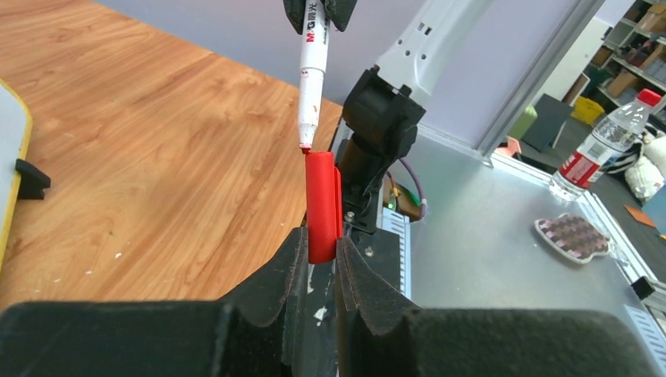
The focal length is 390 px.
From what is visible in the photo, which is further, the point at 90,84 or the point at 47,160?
the point at 90,84

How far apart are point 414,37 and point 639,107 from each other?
512 mm

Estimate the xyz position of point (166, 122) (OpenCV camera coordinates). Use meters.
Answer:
(-0.213, -0.084, 0.489)

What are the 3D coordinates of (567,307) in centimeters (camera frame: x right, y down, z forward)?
(30.4, 15.5, 50.1)

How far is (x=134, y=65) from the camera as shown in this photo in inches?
22.40

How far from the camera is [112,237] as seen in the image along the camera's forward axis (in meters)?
0.331

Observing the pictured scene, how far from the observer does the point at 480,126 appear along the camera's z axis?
2.551 feet

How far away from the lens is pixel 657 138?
3.705 m

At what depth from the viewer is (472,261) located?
1.636ft

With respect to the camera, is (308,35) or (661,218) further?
(661,218)

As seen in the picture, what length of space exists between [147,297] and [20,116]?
217 mm

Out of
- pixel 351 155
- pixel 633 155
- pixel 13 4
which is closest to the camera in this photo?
pixel 351 155

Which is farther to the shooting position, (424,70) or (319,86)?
(424,70)

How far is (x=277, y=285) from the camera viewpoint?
9.1 centimetres

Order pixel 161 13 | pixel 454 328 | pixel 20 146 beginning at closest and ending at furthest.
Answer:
pixel 454 328 → pixel 20 146 → pixel 161 13

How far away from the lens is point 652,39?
471.7 cm

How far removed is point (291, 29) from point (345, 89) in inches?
6.10

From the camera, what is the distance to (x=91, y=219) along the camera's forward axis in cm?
33.7

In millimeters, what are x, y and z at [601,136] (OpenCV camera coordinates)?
(491, -96, 713)

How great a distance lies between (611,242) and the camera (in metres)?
0.689

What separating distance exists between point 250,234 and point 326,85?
0.478 metres

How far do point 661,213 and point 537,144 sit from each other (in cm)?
113.8

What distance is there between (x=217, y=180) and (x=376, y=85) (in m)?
0.212
